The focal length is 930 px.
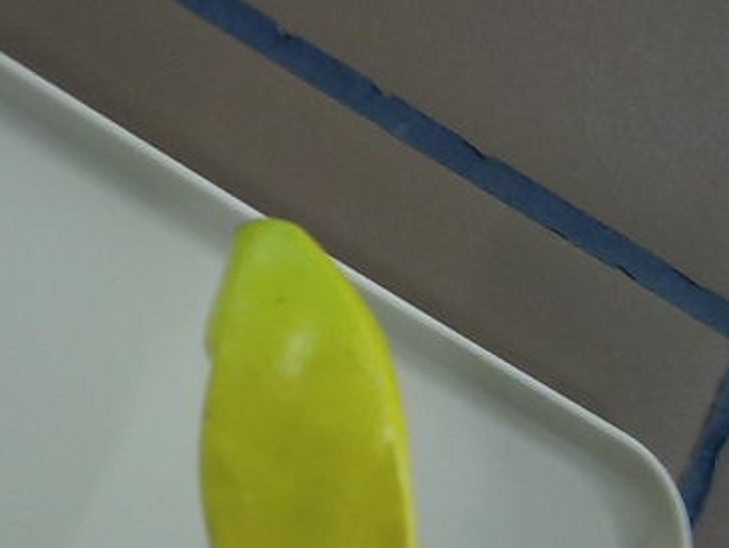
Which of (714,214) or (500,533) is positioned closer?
(500,533)

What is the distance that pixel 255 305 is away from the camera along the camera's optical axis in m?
0.150

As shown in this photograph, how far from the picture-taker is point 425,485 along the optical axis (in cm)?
25.5

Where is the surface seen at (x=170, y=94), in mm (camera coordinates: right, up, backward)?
(-51, 47, -240)

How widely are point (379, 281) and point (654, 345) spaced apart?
8.5 cm

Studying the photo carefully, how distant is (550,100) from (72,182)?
0.137 meters

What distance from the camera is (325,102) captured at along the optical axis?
0.252 meters

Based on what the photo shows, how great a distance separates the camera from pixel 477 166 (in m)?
0.264

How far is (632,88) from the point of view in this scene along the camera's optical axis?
279 millimetres

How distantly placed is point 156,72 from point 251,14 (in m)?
0.031

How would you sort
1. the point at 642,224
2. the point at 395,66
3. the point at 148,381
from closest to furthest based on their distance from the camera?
the point at 148,381 → the point at 395,66 → the point at 642,224

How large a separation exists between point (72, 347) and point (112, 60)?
7.5 cm

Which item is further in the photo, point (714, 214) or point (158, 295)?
point (714, 214)

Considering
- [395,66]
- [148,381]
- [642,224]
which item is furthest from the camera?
[642,224]

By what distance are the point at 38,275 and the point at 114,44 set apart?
2.50 inches

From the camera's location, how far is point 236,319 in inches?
5.94

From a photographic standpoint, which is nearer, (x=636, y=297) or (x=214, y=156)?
(x=214, y=156)

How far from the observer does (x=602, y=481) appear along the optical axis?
0.270m

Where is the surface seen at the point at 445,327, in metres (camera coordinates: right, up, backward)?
(0.021, -0.014, -0.254)

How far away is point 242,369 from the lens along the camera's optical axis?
14.5cm

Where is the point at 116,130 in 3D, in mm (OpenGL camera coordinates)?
(-64, 37, -233)

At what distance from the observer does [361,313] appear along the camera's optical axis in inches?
5.96

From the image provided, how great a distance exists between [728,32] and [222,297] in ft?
0.660
